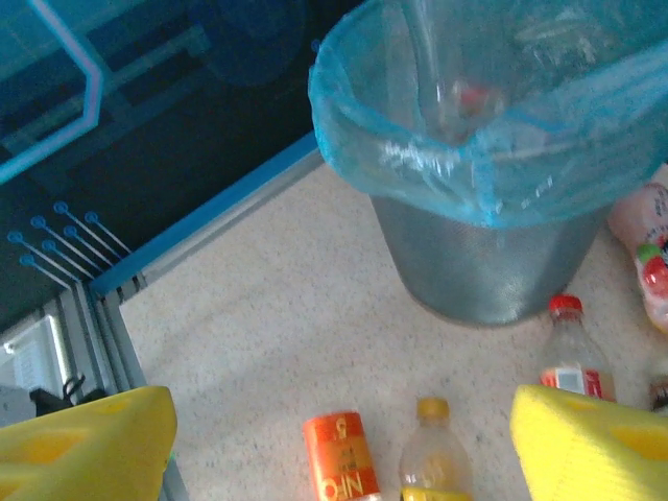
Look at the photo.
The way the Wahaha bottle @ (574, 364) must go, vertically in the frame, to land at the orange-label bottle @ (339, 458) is down.
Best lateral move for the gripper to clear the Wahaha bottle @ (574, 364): left.
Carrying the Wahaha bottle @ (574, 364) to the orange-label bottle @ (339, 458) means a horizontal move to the left in the frame.
